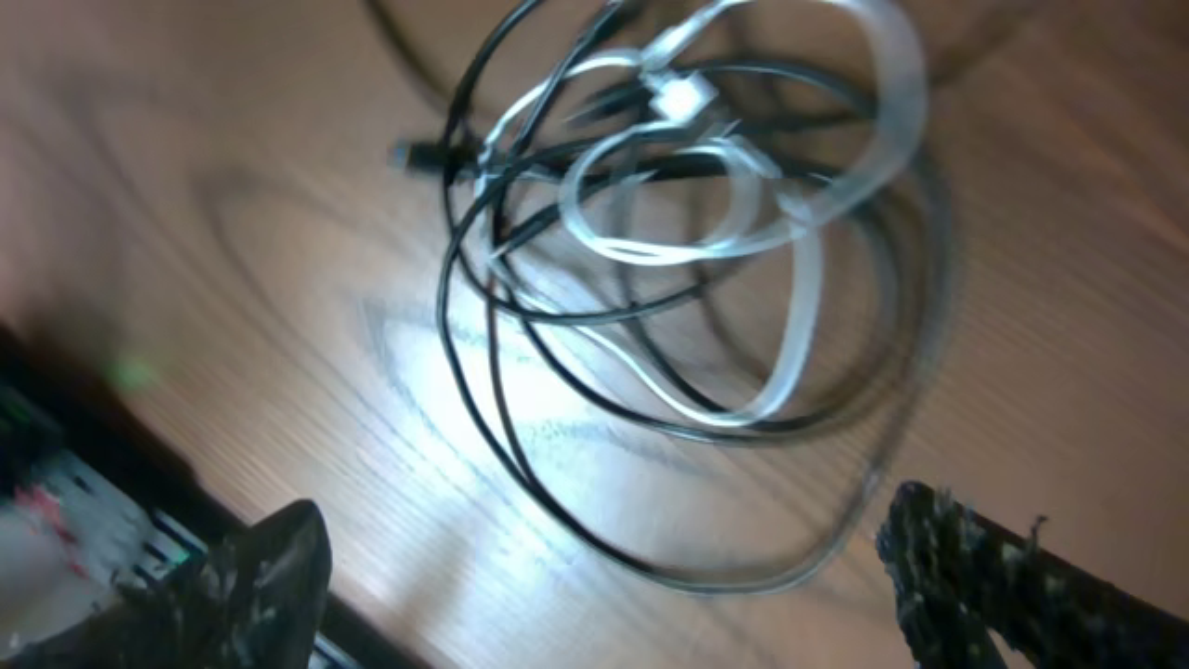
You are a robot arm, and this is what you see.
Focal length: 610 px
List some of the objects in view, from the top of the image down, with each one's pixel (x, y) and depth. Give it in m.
white cable: [900, 121]; 0.230 m
black cable: [911, 259]; 0.240 m
black electronic device: [60, 428]; 0.348 m

